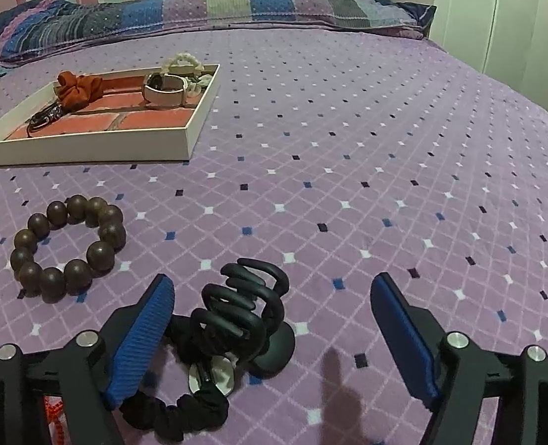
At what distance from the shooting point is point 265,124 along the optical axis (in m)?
0.347

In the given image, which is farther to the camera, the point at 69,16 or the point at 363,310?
the point at 69,16

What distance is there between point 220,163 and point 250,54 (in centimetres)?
44.9

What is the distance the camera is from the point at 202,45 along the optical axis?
0.687 metres

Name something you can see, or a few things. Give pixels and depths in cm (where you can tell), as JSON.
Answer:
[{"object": "purple bedspread", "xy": [369, 160], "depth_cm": 29.3}, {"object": "brown bead bracelet", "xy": [69, 247]}, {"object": "white tray", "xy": [86, 148], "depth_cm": 26.2}]

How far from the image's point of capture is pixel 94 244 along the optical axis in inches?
6.74

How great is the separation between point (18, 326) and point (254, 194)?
20.3cm

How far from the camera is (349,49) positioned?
71.9 cm

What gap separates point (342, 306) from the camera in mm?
168

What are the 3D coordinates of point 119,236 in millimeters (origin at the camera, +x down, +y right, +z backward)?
(11, -102, -185)

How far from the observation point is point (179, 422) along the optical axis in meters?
0.107

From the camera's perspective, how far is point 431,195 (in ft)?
0.829

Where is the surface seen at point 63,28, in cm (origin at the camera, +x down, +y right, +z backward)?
(-74.2, -83.0, -80.7)

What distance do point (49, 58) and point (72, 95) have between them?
0.783 meters

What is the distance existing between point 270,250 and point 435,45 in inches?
51.52

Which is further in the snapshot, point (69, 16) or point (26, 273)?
point (69, 16)

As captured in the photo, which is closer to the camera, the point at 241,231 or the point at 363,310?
the point at 363,310

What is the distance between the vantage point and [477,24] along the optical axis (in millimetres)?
1004
